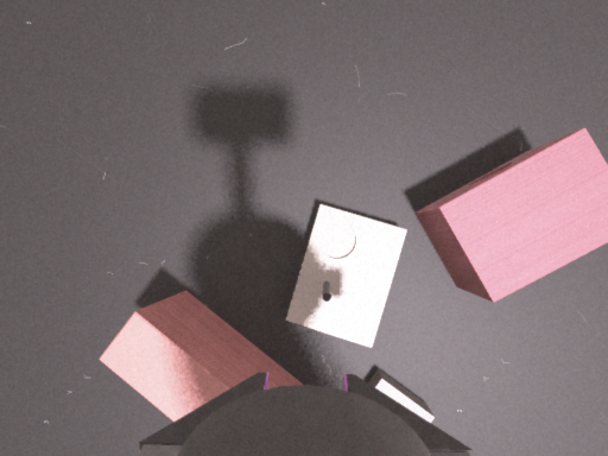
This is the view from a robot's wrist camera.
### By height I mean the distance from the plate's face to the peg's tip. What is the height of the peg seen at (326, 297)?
5 centimeters.

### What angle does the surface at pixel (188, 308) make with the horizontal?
90 deg.

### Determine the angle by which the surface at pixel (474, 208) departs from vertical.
90 deg.

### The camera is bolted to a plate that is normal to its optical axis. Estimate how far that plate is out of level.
4 deg.

